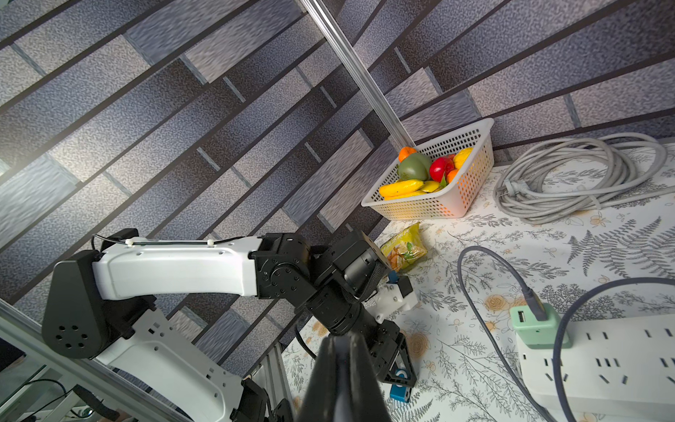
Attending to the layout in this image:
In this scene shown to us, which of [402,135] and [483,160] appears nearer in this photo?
[483,160]

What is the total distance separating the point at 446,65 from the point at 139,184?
2.640 ft

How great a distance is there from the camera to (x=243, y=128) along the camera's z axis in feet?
2.251

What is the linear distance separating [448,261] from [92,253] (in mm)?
561

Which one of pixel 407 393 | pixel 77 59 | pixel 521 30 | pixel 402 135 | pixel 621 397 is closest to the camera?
pixel 621 397

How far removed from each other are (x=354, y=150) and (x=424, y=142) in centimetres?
24.1

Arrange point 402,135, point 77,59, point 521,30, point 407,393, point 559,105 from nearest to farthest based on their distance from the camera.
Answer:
point 407,393 → point 521,30 → point 559,105 → point 77,59 → point 402,135

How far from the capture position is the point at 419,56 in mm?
628

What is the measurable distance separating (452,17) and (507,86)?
18.3 centimetres

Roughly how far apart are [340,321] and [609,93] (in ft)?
1.897

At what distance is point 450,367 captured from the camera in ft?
1.176

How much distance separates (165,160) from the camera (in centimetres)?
62.2

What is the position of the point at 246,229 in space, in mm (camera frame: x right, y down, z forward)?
(-260, 50, 700)

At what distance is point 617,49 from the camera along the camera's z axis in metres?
0.377

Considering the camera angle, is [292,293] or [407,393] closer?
[292,293]

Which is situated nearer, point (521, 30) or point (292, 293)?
point (292, 293)

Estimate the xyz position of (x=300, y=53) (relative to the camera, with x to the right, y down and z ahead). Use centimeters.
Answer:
(-11.3, -44.7, 74.0)

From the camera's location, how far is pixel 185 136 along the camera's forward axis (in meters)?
0.636

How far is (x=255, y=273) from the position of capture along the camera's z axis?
0.297 m

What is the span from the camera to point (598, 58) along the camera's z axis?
398 mm

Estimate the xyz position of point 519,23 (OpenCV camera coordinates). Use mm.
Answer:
(334, -322, 443)

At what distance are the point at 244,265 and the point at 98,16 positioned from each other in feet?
2.286

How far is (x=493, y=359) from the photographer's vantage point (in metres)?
0.328
